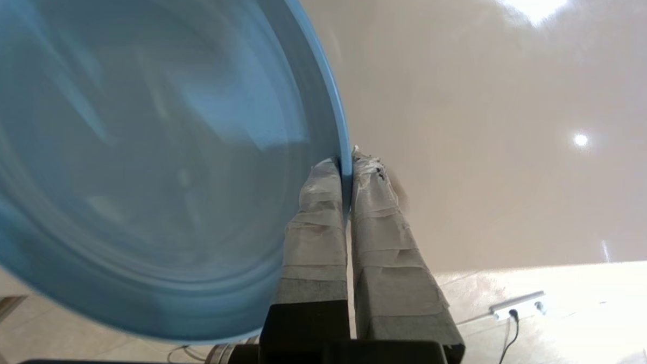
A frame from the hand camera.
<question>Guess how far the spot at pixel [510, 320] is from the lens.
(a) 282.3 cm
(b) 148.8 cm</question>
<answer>b</answer>
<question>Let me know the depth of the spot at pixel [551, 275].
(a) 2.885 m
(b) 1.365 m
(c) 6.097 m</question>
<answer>b</answer>
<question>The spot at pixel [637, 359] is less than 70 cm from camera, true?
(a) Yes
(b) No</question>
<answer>b</answer>
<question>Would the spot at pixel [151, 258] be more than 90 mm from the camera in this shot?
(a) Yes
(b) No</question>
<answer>a</answer>
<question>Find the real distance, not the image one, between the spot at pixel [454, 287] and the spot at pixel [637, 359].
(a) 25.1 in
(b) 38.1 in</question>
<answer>b</answer>
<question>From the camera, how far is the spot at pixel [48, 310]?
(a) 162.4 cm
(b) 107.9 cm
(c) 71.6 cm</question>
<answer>a</answer>
